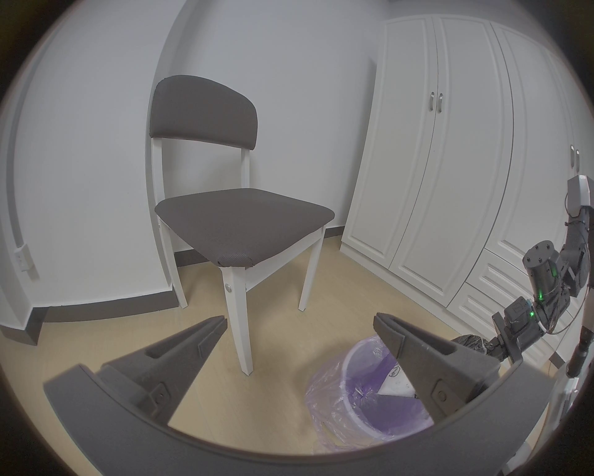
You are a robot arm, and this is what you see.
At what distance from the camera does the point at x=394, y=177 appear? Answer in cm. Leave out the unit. 76.5
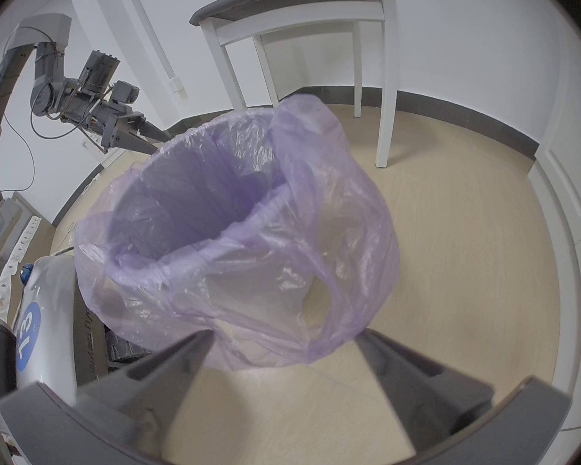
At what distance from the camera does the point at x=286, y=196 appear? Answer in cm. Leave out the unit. 9.0
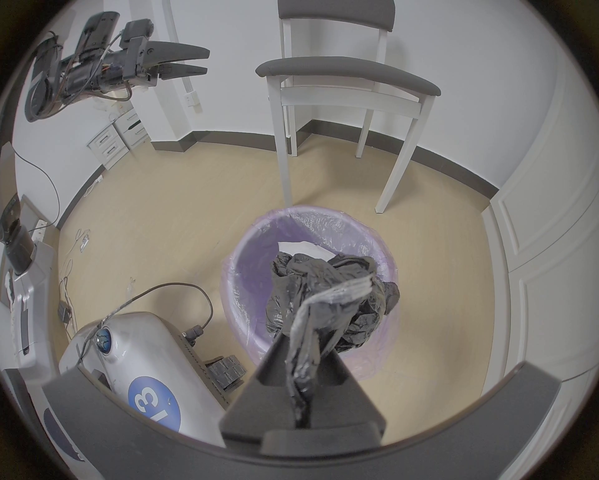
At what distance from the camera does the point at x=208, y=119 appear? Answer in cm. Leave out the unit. 76.9
